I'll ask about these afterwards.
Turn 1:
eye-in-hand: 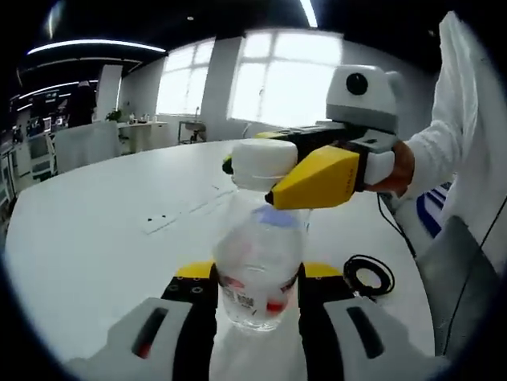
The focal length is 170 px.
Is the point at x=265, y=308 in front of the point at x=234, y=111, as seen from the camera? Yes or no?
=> Yes
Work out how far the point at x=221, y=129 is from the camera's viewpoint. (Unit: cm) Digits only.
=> 282.7
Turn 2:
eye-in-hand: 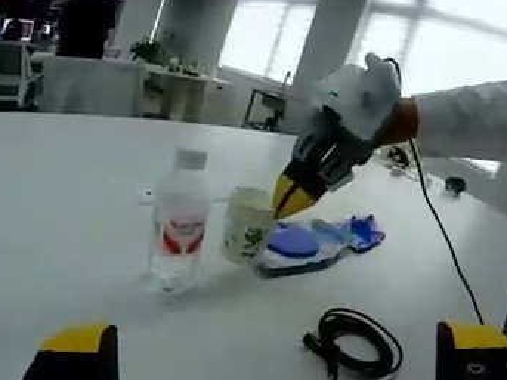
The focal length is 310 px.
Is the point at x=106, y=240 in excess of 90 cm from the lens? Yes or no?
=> No
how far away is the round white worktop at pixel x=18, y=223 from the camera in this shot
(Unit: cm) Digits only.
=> 36.1
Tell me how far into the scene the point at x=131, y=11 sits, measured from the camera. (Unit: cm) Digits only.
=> 477.2
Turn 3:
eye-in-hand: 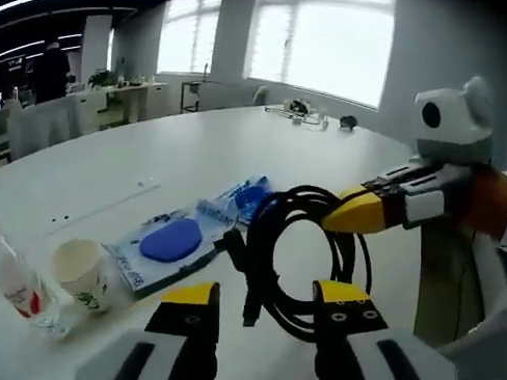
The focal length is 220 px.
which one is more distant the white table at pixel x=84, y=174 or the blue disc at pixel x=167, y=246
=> white table
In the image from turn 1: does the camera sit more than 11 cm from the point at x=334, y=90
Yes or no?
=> Yes
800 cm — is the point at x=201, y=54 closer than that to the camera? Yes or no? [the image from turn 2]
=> Yes
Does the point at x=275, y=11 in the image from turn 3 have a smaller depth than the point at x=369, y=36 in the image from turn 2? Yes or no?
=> Yes
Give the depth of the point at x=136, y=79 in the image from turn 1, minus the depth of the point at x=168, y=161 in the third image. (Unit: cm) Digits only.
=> 301.5
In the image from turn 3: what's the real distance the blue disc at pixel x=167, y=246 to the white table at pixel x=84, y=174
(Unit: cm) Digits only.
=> 39.4
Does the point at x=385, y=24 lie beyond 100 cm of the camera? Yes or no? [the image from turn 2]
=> Yes
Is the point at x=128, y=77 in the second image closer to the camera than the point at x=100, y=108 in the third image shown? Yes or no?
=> Yes
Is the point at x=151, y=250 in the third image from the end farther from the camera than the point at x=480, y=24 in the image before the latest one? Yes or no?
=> No
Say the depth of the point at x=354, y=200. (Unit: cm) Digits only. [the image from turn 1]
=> 58.2
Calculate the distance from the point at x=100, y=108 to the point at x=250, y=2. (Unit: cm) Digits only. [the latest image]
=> 424.3
